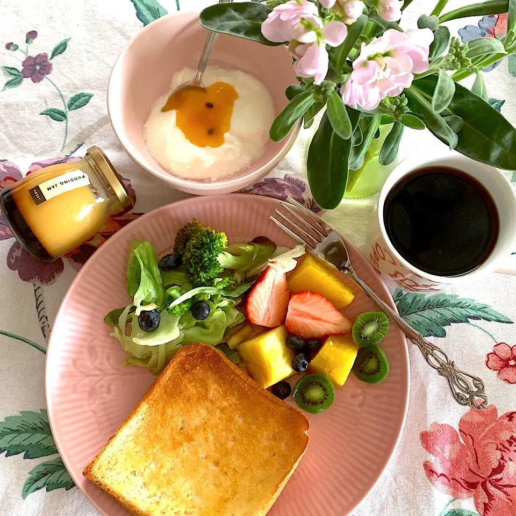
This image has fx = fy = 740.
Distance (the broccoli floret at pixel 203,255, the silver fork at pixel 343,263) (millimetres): 93
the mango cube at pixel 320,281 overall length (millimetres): 44
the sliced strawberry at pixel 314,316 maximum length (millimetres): 43
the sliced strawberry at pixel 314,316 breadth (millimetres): 30
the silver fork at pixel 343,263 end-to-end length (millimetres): 193
